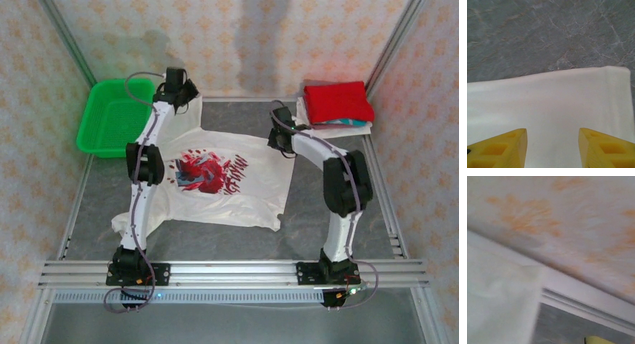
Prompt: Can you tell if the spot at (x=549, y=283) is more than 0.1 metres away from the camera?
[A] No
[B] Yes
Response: [B]

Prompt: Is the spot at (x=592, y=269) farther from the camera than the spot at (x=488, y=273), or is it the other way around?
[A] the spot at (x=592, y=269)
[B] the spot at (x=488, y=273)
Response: [A]

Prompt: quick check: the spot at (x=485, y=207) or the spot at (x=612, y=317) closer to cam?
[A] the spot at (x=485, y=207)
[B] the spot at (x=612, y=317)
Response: [A]

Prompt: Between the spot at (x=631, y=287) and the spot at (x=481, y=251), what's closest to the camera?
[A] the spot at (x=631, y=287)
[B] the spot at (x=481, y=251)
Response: [B]

